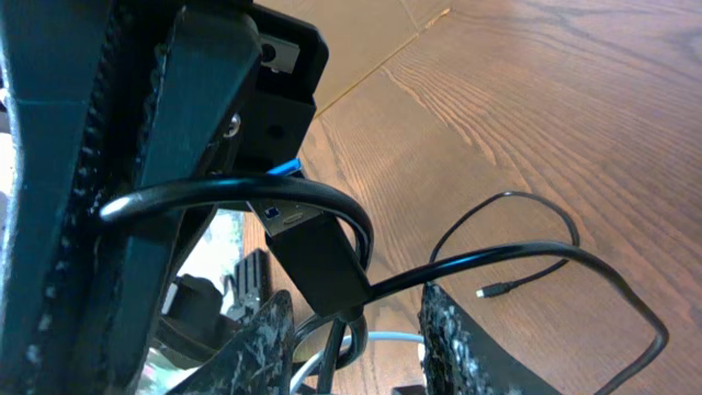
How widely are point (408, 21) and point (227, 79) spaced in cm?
85.9

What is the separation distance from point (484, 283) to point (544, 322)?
67mm

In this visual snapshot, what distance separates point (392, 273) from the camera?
1.458ft

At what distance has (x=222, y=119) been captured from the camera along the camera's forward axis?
0.07 metres

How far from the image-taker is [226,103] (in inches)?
2.95

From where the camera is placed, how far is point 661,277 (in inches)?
11.00

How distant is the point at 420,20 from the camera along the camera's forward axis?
831 mm

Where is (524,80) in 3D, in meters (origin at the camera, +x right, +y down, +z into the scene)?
(0.261, -0.170, 0.522)

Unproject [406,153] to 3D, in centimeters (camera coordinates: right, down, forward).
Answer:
(9.6, -7.0, 58.4)

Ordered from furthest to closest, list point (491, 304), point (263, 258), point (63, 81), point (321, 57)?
point (263, 258) > point (491, 304) > point (321, 57) > point (63, 81)

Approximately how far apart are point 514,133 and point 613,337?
27.4 centimetres

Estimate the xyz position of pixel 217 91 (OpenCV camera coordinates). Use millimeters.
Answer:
(-27, -22, 75)

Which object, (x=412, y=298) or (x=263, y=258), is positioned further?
(x=263, y=258)

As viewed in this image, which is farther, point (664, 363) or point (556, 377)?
point (556, 377)

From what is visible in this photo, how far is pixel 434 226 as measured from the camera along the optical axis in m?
0.45

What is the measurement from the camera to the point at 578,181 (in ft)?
1.22

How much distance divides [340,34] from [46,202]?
83.6 cm

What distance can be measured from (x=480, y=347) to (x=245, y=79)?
7.4 centimetres

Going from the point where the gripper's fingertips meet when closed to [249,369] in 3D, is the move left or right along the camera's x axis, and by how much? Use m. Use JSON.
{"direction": "left", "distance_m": 0.019}

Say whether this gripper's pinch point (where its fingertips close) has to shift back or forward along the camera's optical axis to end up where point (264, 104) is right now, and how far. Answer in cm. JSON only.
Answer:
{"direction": "forward", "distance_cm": 1.9}

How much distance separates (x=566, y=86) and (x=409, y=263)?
0.31 meters

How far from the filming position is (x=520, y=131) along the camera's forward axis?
0.47 m

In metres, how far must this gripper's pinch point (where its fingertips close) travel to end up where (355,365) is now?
0.34

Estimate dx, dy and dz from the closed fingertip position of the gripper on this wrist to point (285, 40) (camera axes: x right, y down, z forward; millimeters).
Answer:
(-18, -81, 11)

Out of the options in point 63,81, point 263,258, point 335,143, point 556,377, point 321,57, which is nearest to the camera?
point 63,81

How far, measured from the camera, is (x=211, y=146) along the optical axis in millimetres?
72
